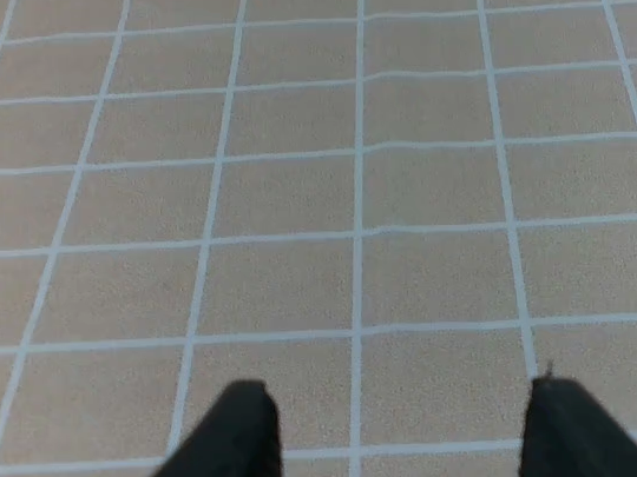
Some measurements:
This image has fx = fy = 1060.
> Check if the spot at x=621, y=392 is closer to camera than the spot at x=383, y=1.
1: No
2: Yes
2
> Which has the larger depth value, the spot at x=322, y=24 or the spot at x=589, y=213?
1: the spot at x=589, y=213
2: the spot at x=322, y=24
2
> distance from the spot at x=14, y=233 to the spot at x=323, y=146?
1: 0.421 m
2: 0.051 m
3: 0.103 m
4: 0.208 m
3
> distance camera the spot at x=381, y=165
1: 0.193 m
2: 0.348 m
2
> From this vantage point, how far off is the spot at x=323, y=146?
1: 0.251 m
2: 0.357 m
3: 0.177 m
2
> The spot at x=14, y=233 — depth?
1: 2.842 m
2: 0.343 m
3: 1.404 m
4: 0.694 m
2
